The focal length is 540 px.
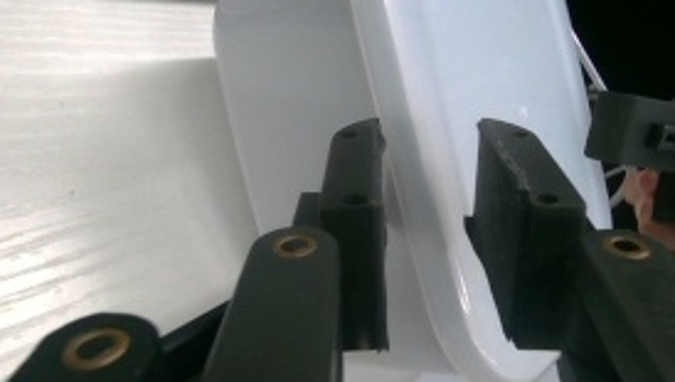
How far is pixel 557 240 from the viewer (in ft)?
0.24

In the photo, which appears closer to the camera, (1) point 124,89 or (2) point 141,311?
(2) point 141,311

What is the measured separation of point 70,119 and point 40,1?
3.50 inches

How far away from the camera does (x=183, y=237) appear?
35.8cm

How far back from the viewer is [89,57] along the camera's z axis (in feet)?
1.22

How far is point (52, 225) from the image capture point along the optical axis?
31.2 cm

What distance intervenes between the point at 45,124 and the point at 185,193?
90 millimetres

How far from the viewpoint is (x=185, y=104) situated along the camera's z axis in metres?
0.40

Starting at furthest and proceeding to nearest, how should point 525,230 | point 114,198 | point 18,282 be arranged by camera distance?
1. point 114,198
2. point 18,282
3. point 525,230

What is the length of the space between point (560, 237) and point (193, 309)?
0.30m

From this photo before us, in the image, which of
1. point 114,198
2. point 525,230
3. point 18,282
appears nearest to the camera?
point 525,230

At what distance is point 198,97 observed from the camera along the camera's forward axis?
414 mm

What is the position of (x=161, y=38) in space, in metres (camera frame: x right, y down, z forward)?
(-0.131, -0.115, 0.416)

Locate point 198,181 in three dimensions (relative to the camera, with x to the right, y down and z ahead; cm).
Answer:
(-9.5, -0.7, 38.3)

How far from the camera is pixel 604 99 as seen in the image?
0.17 meters

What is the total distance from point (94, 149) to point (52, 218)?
5.3cm

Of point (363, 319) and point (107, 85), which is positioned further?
point (107, 85)

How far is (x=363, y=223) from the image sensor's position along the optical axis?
8.0 cm

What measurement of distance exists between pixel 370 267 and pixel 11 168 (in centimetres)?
29.5

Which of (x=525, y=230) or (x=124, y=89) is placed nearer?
(x=525, y=230)

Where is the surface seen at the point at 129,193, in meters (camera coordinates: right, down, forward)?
(-0.128, 0.001, 0.348)

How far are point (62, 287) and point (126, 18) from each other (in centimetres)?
20.4

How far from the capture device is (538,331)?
3.16 inches
